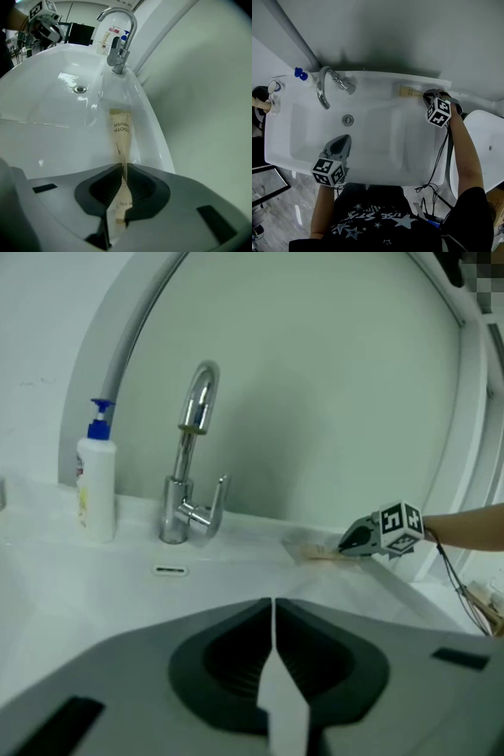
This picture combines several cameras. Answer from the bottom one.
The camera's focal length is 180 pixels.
[request] What's the camera's distance to the point at (303,432)?
a. 31.0cm
b. 49.6cm
[reply] b
[request] How far from the camera would you say the point at (146,516) is?
a. 16.2cm
b. 4.5cm
c. 8.5cm
d. 30.8cm
[reply] d
[request] At what distance from the camera does the point at (387,577) appear?
a. 88.0cm
b. 55.9cm
c. 35.6cm
[reply] c
[request] What depth would a depth sensor at the camera report for the point at (396,568)?
a. 92.4cm
b. 167.6cm
[reply] a
